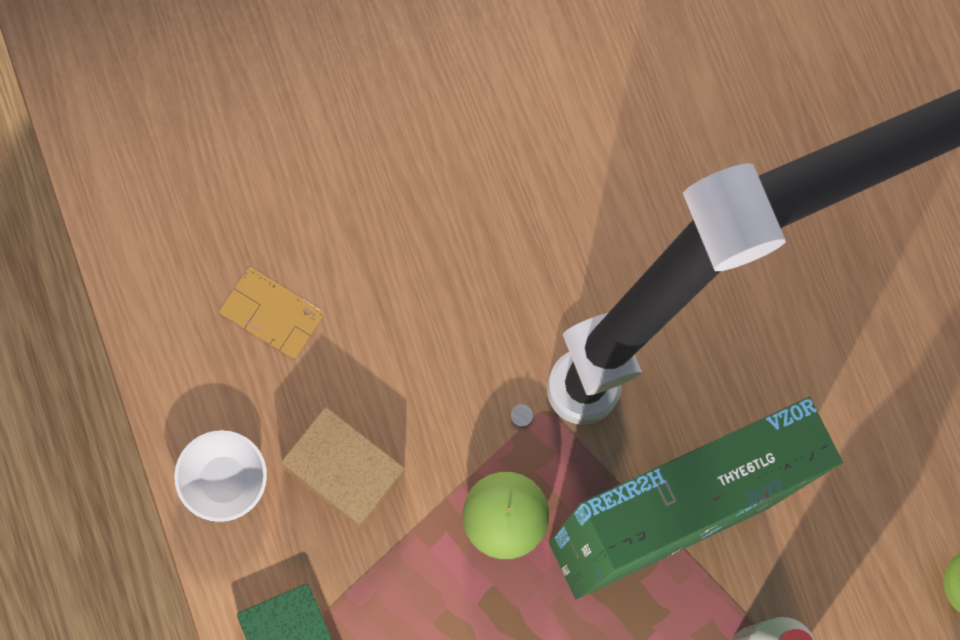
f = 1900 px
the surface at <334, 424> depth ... 175 cm
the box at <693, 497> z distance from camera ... 148 cm
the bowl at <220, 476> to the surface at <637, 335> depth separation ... 27 cm
